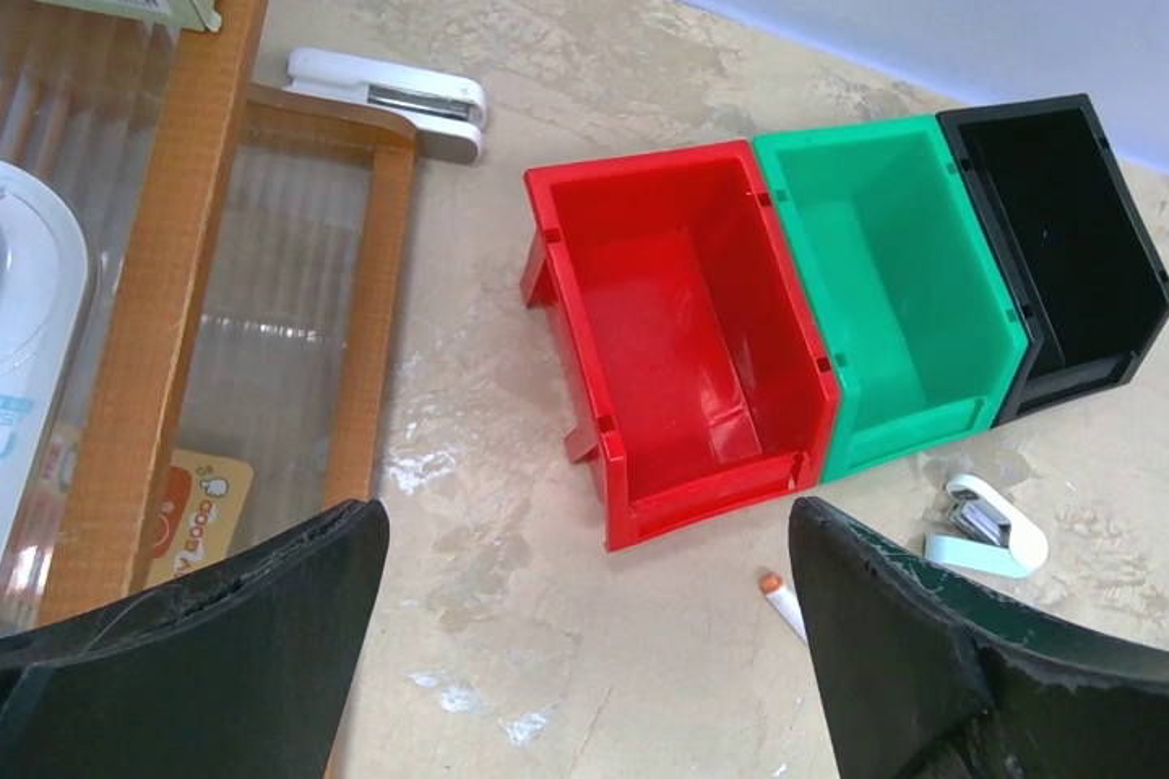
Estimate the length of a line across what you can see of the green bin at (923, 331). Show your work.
True span ≈ 18.1 cm
Edges: (866, 124), (932, 445)
Span in pixels = sqrt((932 - 866)^2 + (445 - 124)^2) = 328 px
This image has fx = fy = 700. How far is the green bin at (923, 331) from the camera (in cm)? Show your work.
Distance from the camera = focal length * true span / span in pixels = 700 * 18.1 / 328 = 38.6 cm
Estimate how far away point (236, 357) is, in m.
0.340
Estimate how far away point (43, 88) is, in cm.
31.5
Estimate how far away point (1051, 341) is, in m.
0.472
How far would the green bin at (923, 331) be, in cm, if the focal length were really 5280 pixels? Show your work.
Distance from the camera = focal length * true span / span in pixels = 5280 * 18.1 / 328 = 291.4 cm
